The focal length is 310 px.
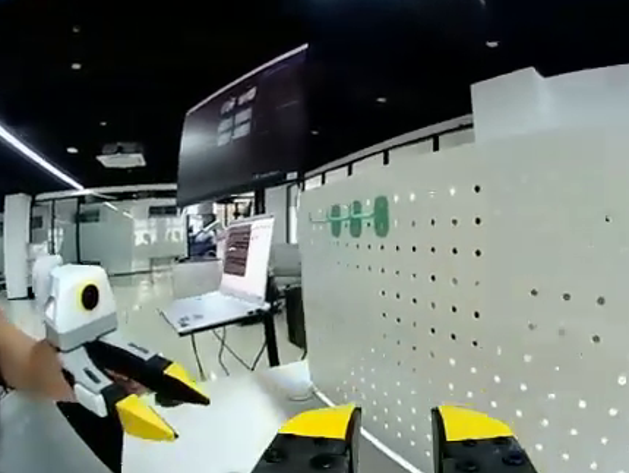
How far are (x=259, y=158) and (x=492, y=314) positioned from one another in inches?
25.68

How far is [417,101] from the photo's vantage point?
3.285 meters

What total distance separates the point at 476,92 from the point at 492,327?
3209 mm

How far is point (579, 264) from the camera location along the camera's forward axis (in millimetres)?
140

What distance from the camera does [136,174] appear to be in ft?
16.371

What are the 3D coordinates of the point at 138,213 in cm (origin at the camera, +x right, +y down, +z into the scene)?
(-324.4, -47.7, 496.6)

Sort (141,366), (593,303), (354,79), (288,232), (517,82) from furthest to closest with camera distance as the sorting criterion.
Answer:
(288,232)
(354,79)
(517,82)
(141,366)
(593,303)

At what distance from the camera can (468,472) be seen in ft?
0.177

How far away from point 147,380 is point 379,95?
360.9 cm

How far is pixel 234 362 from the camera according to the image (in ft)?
8.271

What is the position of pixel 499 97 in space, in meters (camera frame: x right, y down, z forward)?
(1.685, -1.413, 2.389)

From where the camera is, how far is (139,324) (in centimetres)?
364.5

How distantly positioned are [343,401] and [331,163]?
5302 millimetres

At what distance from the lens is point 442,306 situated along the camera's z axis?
0.830ft

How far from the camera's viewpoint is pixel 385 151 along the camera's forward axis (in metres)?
4.746

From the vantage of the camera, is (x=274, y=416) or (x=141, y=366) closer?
(x=141, y=366)

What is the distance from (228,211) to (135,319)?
7.804 feet

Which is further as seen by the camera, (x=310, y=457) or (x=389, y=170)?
(x=389, y=170)

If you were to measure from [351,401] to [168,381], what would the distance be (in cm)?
29.1

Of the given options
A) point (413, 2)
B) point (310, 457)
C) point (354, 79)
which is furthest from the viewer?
point (354, 79)

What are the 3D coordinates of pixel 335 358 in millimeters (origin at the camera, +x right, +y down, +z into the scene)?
(27, 186, 451)

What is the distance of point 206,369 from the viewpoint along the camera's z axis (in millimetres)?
2334

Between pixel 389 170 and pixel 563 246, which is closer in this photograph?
pixel 563 246
